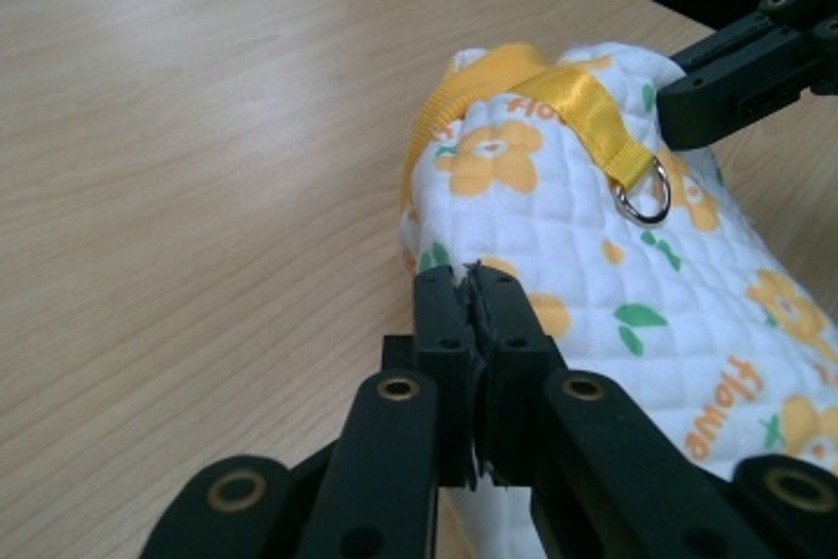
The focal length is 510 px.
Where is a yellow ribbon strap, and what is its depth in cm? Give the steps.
Location: (564, 87)
Opposite edges: (540, 72), (648, 168)
Span in the image = √((648 − 540)² + (168 − 72)²) = 144 px
True span ≈ 4.0 cm
Depth = focal length × true span / span in the image = 510 × 4.0 / 144 = 14.2 cm
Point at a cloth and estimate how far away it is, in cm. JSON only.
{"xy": [676, 310], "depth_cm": 10.7}
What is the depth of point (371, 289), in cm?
22.0
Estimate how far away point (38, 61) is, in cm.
28.7
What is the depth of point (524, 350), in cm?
7.1
